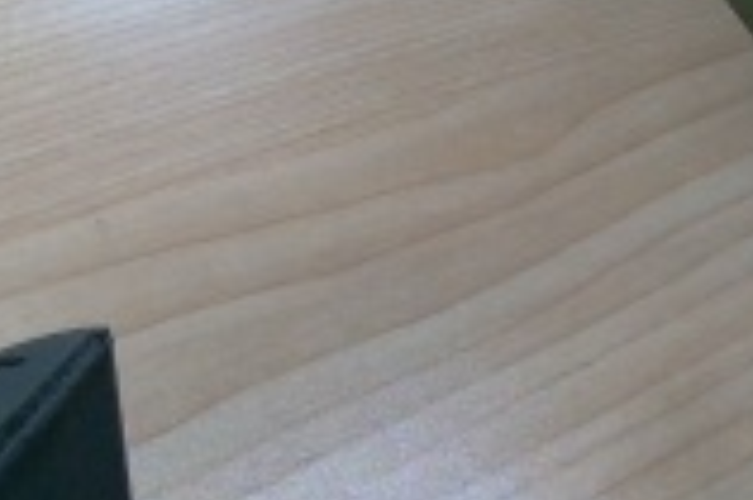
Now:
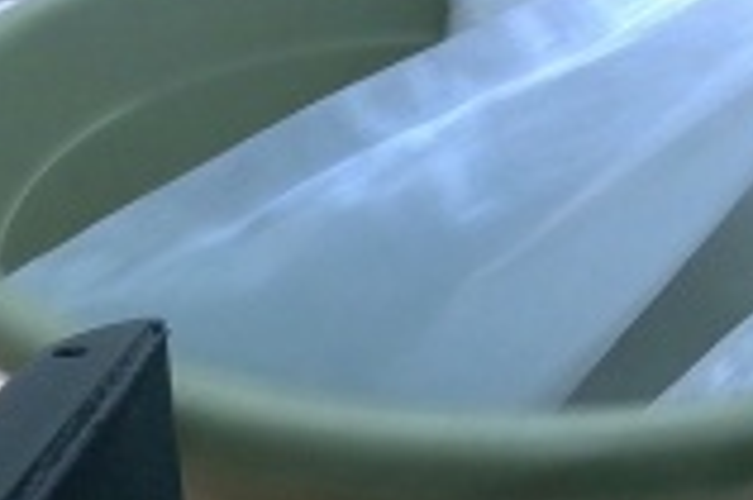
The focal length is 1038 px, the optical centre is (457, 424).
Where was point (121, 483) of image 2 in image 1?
on the gripper
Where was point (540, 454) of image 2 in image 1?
moved
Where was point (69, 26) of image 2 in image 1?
out of view
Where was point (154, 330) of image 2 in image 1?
on the gripper
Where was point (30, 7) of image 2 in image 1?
out of view
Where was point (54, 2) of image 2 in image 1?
out of view
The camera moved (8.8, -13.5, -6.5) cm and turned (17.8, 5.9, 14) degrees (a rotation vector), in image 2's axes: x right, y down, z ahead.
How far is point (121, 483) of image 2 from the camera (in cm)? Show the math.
Same point in image 1: it moves with the camera, so can't triangulate
Depth ≈ 9.1 cm
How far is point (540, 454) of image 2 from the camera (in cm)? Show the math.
Same point in image 1: it moved, so can't triangulate
Depth ≈ 12.6 cm
